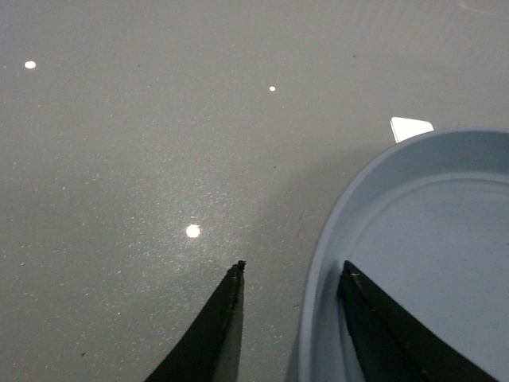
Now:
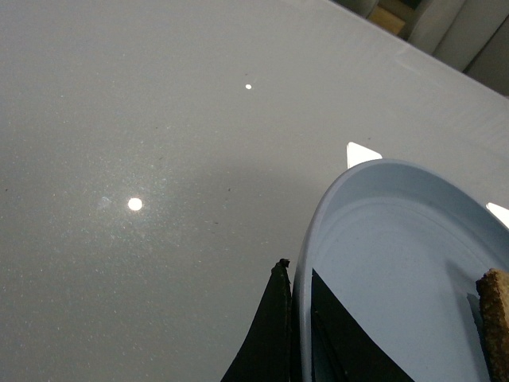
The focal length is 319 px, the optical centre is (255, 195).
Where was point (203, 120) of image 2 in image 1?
[325, 136]
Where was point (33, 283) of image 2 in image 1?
out of view
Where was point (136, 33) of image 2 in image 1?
[187, 37]
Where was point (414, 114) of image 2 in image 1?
out of view
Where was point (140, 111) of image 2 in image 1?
[230, 146]
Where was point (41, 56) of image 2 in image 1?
[70, 103]
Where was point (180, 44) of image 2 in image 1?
[247, 38]
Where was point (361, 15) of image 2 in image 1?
out of view
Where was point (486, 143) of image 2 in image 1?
out of view
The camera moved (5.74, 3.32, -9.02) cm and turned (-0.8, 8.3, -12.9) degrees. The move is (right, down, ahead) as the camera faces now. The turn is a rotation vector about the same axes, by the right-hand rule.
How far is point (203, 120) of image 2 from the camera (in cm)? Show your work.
Same point in image 1: (325, 136)
Lens distortion: small
With the camera's turn undone = (325, 136) rotated by (0.8, -8.3, 12.9) degrees = (290, 145)
Disparity in x = 290 − 203 = 87 px
Pixels from centre = 290 − 255 = 35 px
Depth = (focal length × move right − pixels from centre × move ahead) ÷ disparity = (319 × 5.74 − 35 × (-9.02)) ÷ 87 = (1831.06 − (-315.7)) ÷ 87 = 2146.76 ÷ 87 = 24.7 cm
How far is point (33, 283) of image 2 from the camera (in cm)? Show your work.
Same point in image 1: out of view, so can't triangulate
Depth by eye ≈ 15.2 cm
